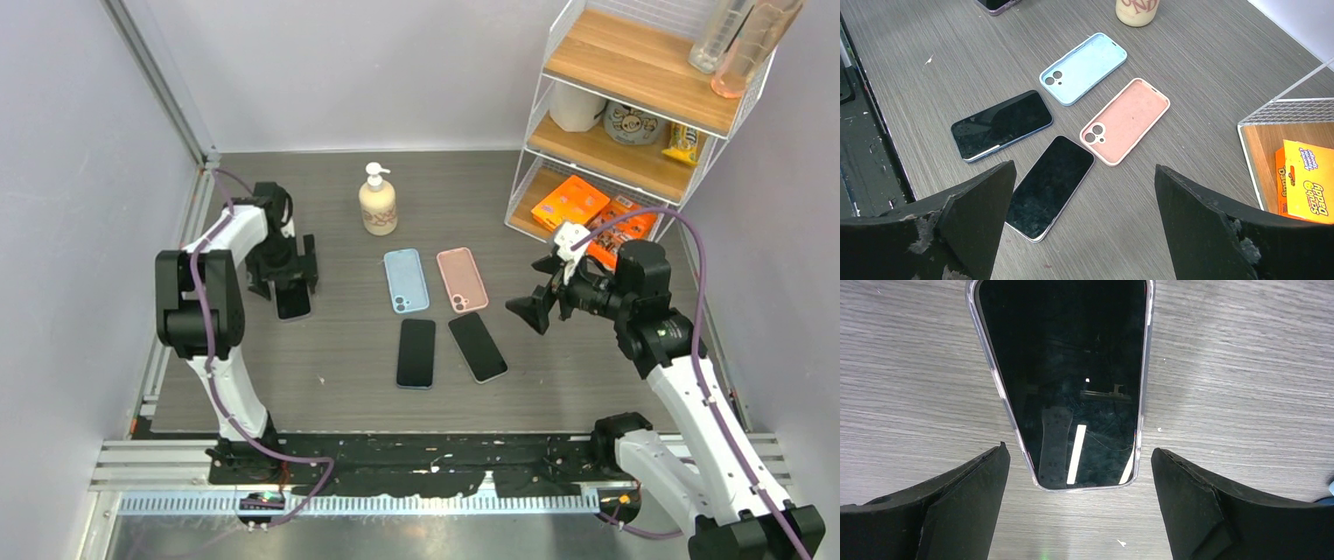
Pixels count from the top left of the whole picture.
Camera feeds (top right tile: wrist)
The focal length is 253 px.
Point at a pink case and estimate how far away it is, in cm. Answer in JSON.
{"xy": [1125, 120], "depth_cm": 40.1}
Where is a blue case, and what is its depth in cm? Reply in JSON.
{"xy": [1083, 68], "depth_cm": 43.6}
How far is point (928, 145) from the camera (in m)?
0.380
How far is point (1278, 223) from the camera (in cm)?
6.2
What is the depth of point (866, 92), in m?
0.414
